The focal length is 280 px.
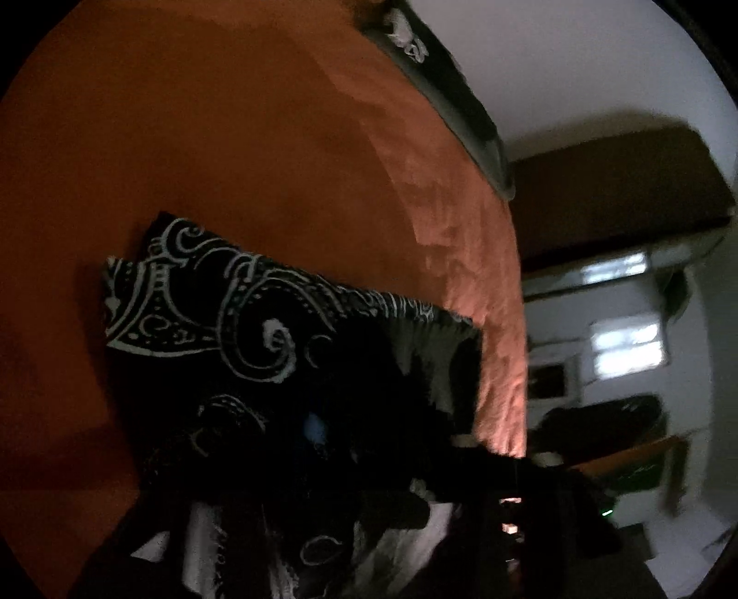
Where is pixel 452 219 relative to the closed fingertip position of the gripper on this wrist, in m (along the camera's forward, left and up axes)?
(0.221, -0.112, 0.156)

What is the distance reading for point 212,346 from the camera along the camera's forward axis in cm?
10.0

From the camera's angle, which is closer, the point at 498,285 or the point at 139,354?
the point at 139,354

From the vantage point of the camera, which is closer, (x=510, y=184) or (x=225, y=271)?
(x=225, y=271)

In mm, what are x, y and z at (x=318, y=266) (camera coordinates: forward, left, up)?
(174, 31, 28)

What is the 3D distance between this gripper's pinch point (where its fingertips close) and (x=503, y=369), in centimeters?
38.8

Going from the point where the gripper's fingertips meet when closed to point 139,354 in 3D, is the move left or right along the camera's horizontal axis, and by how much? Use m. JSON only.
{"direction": "left", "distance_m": 0.084}

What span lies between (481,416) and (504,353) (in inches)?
5.89

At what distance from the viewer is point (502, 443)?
0.412 meters

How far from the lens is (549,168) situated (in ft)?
3.465

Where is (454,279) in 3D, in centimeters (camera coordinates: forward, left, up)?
(32.8, -10.4, 3.7)

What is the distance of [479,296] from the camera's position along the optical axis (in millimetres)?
388

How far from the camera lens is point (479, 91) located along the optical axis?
906 millimetres

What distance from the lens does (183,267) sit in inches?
3.68

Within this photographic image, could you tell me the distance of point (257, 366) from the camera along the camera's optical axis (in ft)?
0.367

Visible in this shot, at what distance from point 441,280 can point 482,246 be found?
0.186m

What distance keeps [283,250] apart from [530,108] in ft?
4.771

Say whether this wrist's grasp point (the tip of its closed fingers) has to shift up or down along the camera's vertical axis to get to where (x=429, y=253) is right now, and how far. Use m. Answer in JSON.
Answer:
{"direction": "up", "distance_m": 0.095}

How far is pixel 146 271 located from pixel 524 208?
140.0cm

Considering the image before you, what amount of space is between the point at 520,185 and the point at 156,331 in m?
1.475

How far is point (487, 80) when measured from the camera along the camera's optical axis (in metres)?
0.834

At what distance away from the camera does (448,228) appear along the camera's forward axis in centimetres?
33.7

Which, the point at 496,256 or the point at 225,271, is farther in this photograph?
the point at 496,256

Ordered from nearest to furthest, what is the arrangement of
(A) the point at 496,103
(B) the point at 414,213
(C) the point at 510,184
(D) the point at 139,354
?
(D) the point at 139,354, (B) the point at 414,213, (C) the point at 510,184, (A) the point at 496,103

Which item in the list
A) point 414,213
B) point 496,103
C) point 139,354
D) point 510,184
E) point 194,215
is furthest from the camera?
point 496,103

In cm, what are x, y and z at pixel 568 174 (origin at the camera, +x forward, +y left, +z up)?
(99.4, -96.5, 65.7)

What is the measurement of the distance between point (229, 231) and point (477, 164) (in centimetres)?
53.8
